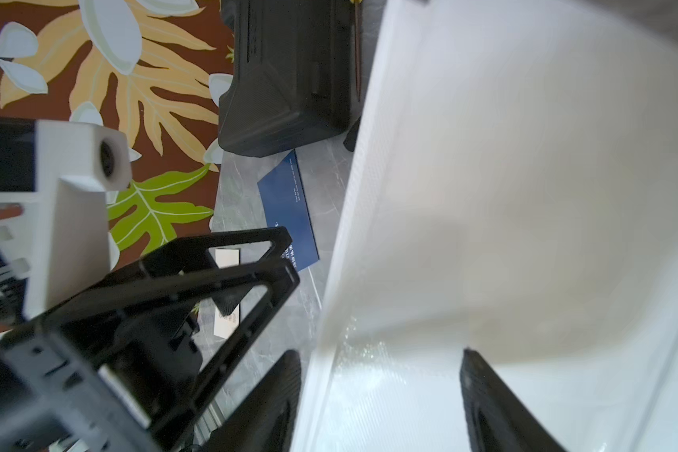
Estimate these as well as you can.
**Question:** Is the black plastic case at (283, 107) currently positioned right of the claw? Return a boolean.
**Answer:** false

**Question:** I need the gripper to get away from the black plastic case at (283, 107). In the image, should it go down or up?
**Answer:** down

